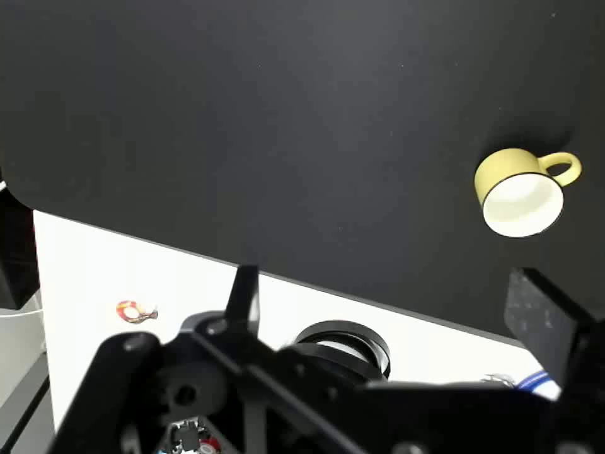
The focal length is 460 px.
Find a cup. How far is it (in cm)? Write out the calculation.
Location: (520, 193)
Edge pixels: (522, 236), (529, 152)
Size in pixels = sqrt((529 - 522)**2 + (236 - 152)**2) = 84 px
Actual size ~ 10.9 cm
Depth = focal length * actual size / size in pixels = 460 * 10.9 / 84 = 59.7 cm
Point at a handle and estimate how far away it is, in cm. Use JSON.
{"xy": [559, 158], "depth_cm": 58.8}
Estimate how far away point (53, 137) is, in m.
0.71
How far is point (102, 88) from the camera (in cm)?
65.4
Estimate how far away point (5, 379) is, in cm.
188.9
